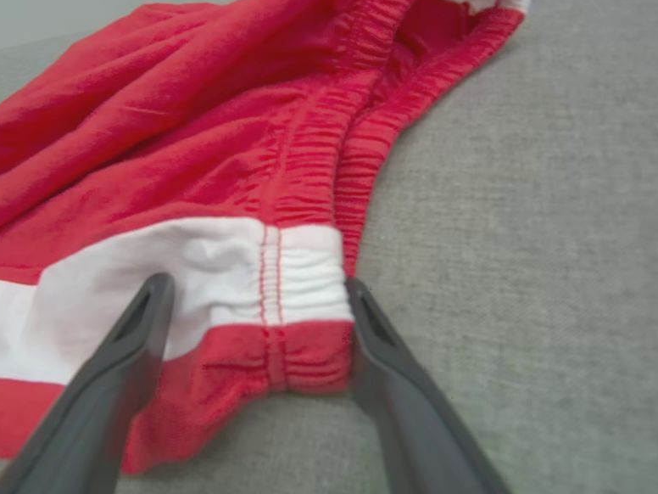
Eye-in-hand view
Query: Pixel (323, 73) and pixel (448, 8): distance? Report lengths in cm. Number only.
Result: 6
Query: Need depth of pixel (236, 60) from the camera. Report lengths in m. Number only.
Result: 0.14
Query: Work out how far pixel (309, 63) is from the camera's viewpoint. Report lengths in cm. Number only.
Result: 15
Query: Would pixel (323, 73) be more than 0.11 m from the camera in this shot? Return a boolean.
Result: True
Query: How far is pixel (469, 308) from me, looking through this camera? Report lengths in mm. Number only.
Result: 107
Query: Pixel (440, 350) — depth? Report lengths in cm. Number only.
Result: 10
